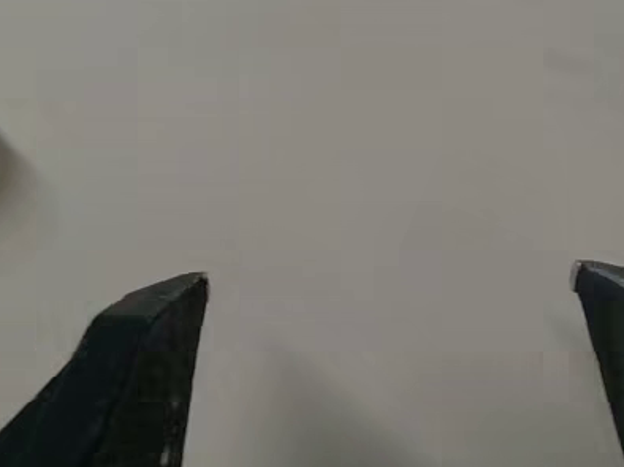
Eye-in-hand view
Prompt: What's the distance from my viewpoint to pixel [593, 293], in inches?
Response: Around 3.8 in.

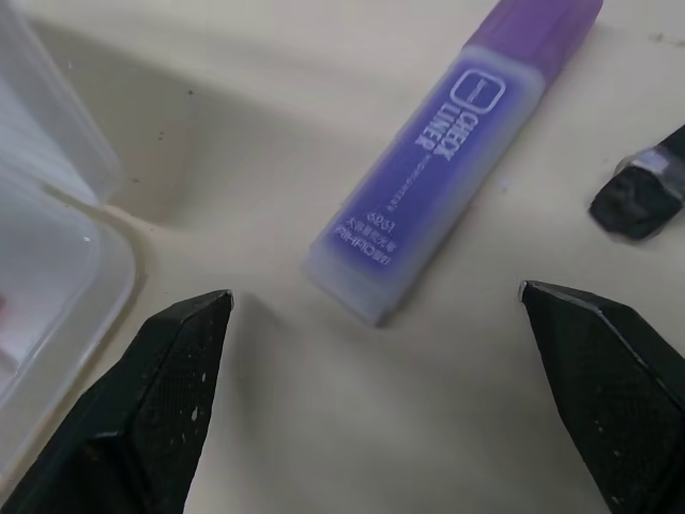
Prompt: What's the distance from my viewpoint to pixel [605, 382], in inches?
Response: Around 2.8 in.

